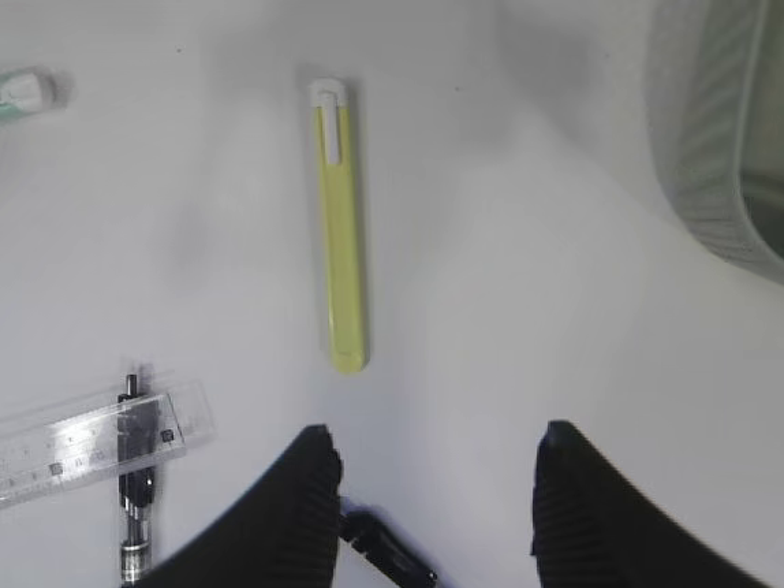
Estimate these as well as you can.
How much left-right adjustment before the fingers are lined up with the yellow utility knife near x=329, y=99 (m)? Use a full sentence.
The lateral shift required before the jaws line up with the yellow utility knife is 0.040 m left.

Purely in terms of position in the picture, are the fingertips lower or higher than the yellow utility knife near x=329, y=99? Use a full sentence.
In the picture, the fingertips appear lower than the yellow utility knife near x=329, y=99.

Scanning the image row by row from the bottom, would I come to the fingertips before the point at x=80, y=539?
No.

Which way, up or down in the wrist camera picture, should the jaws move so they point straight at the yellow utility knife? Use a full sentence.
For pointing at the yellow utility knife, the required shift in the wrist image is up.

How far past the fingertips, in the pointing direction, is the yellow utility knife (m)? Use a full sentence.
To be level with the yellow utility knife, the gripper must still advance 0.198 m.

